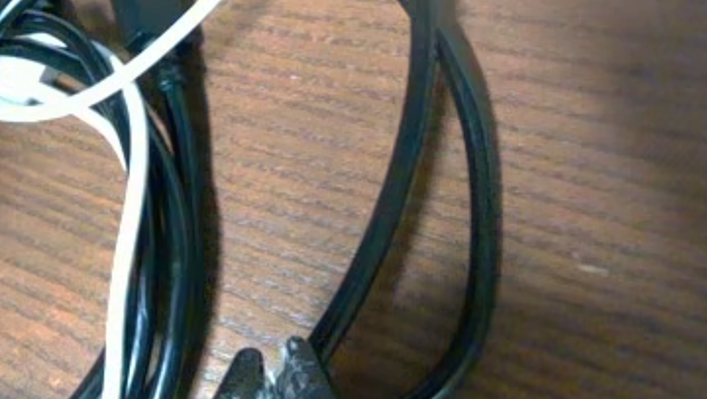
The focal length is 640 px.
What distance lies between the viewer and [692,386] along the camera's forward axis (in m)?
0.105

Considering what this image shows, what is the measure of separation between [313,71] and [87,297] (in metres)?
0.065

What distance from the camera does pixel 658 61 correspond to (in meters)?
0.119

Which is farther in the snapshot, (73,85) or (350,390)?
(73,85)

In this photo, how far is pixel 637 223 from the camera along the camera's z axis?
112 mm

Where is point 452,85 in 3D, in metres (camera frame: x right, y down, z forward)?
(0.018, -0.021, 0.121)

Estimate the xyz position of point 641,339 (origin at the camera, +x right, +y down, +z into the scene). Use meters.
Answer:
(0.044, 0.022, 0.107)

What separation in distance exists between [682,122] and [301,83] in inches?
2.66

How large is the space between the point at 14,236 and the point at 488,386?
0.330ft

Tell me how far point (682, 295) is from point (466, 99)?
47 mm

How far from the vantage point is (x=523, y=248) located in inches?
4.48

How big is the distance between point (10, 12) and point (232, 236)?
0.073 metres

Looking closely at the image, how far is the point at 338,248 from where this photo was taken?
0.119m

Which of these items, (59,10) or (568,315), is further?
(59,10)

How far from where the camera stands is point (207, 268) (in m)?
0.122

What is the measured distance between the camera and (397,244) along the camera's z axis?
4.61 inches

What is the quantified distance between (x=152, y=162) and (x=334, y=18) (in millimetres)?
48

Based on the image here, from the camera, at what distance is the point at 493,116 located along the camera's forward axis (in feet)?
0.397

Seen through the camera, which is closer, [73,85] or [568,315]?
[568,315]

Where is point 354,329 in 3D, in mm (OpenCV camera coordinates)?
(0, 23, 114)

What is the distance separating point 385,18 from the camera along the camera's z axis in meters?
0.130
